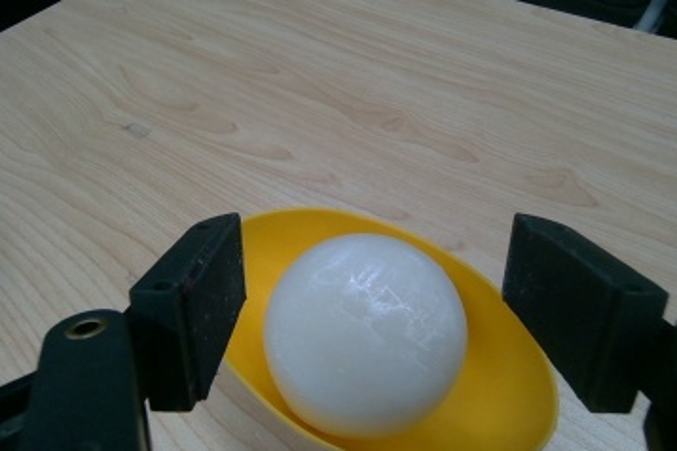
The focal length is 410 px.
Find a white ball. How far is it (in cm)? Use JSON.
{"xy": [365, 336], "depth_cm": 12.2}
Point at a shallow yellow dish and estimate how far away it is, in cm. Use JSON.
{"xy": [494, 417], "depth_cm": 13.0}
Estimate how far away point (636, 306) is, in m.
0.068
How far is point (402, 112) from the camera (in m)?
0.274
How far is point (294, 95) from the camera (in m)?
0.294
